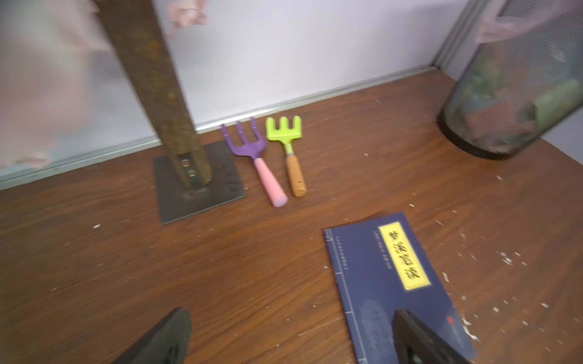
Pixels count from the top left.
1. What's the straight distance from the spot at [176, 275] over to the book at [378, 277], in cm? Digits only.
29.0
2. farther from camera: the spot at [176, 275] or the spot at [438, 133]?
spot at [438, 133]
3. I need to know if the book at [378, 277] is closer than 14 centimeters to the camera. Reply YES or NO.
NO
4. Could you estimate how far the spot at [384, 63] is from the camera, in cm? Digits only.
59.2
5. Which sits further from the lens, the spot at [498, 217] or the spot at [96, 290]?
spot at [498, 217]
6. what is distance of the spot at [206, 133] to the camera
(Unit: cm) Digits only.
43.9
